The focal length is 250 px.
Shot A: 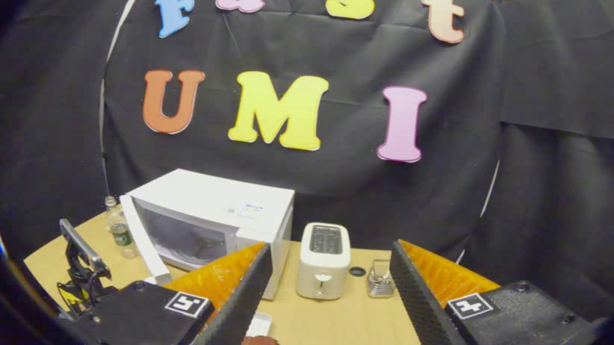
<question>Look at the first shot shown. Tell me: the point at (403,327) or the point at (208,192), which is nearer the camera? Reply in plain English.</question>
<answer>Of the point at (403,327) and the point at (208,192), the lower depth value goes to the point at (403,327).</answer>
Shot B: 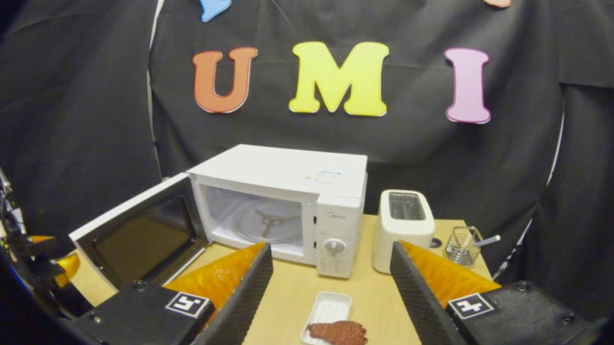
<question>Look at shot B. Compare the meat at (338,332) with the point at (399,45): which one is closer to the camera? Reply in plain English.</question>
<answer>Of the meat at (338,332) and the point at (399,45), nearest the camera position is the meat at (338,332).</answer>
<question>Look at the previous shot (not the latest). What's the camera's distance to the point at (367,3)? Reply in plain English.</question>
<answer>From where the picture was taken, the point at (367,3) is about 71.2 centimeters away.</answer>
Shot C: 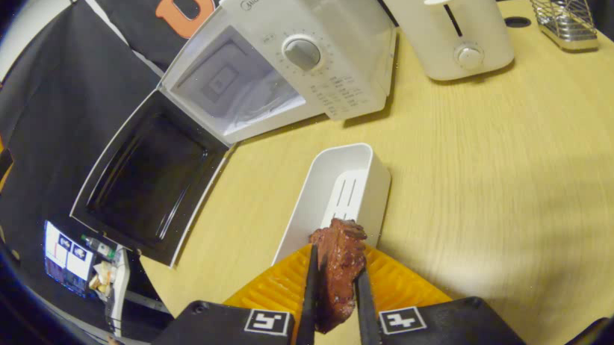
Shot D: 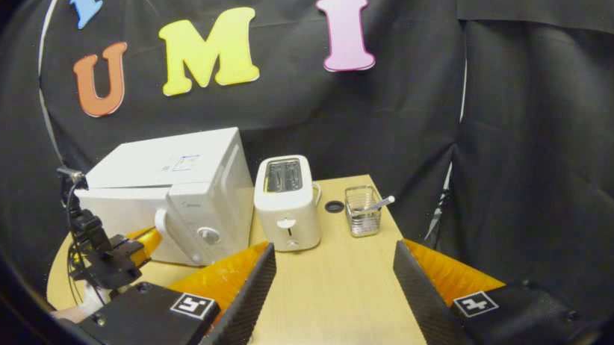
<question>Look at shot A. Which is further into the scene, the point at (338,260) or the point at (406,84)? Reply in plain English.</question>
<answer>Between the point at (338,260) and the point at (406,84), the more distant from the lens is the point at (406,84).</answer>
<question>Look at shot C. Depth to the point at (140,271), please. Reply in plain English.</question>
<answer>In camera coordinates, the point at (140,271) has a depth of 95.6 centimeters.</answer>
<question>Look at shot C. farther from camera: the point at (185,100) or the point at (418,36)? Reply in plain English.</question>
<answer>Measured from the camera, the farther of the point at (185,100) and the point at (418,36) is the point at (185,100).</answer>
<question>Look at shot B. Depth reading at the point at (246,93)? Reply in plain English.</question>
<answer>Looking through the camera, the point at (246,93) is about 88.6 centimeters away.</answer>
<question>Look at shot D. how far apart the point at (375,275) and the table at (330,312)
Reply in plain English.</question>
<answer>The real-world distance between the point at (375,275) and the table at (330,312) is approximately 12.8 centimeters.</answer>
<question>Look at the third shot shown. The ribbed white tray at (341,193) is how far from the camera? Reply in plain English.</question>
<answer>The ribbed white tray at (341,193) sits 24.5 centimeters from the camera.</answer>
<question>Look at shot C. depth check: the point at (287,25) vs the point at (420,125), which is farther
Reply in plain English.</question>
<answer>In terms of distance to the camera, between the point at (287,25) and the point at (420,125) the larger belongs to the point at (420,125).</answer>
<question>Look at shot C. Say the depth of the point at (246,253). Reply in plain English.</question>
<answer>The distance between the lens and the point at (246,253) is 29.7 centimeters.</answer>
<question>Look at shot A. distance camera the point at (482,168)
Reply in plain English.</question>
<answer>The point at (482,168) sits 78.6 centimeters from the camera.</answer>
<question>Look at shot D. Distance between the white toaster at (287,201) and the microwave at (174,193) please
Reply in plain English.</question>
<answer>The real-world distance between the white toaster at (287,201) and the microwave at (174,193) is approximately 21.2 centimeters.</answer>
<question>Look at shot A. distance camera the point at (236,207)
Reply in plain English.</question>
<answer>The z-distance from the camera to the point at (236,207) is 55.6 centimeters.</answer>
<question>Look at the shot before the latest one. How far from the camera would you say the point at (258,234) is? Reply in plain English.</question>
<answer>The z-distance from the camera to the point at (258,234) is 30.6 centimeters.</answer>
